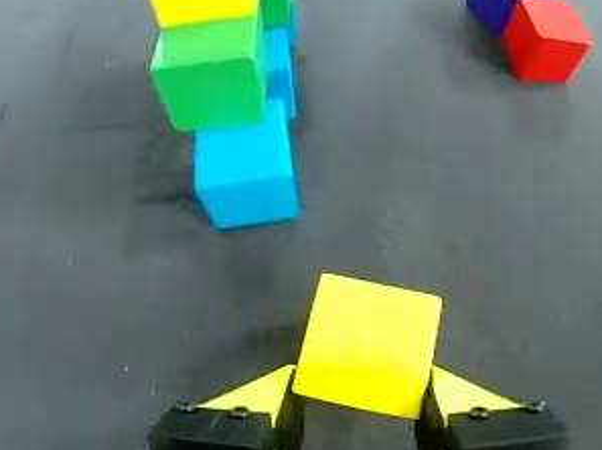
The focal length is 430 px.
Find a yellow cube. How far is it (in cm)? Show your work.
Position in the image: (371, 333)
Edges: (307, 333), (432, 359)
Size in pixels = sqrt((432 - 307)^2 + (359 - 333)^2) = 128 px
Real size: about 3.1 cm
Distance from the camera = focal length * real size / size in pixels = 430 * 3.1 / 128 = 10.4 cm
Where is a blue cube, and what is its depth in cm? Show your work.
Position in the image: (246, 185)
Edges: (194, 171), (291, 157)
Size in pixels = sqrt((291 - 194)^2 + (171 - 157)^2) = 98 px
Real size: about 3.0 cm
Distance from the camera = focal length * real size / size in pixels = 430 * 3.0 / 98 = 13.2 cm
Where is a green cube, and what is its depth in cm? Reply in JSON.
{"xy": [209, 63], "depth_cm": 10.5}
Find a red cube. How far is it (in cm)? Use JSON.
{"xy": [548, 39], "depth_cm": 16.4}
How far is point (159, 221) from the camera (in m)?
0.15
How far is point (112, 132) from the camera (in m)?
0.16
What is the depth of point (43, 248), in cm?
13.8
